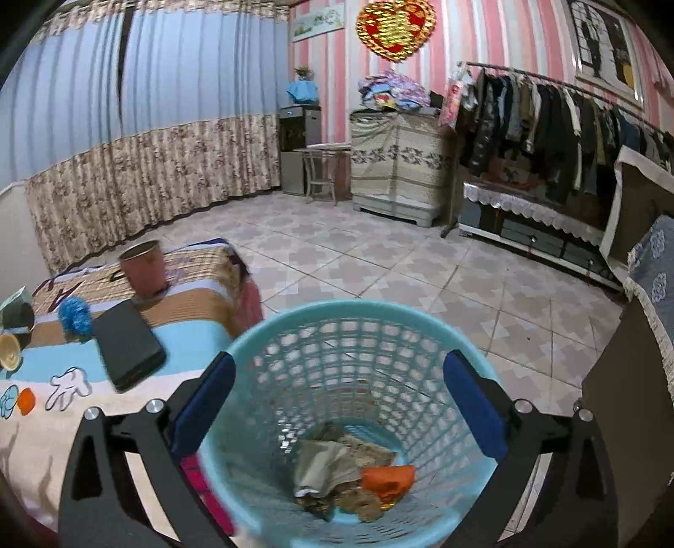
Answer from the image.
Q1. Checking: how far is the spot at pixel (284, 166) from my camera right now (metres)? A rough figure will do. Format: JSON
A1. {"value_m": 2.8}

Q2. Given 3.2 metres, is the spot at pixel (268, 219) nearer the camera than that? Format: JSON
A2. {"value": true}

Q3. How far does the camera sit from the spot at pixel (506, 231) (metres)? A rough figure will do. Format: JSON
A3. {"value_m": 1.6}

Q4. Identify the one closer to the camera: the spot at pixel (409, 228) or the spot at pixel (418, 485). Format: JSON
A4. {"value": "spot at pixel (418, 485)"}

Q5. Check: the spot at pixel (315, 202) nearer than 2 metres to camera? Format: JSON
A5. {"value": false}

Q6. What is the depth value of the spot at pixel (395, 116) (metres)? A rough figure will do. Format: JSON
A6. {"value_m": 1.6}

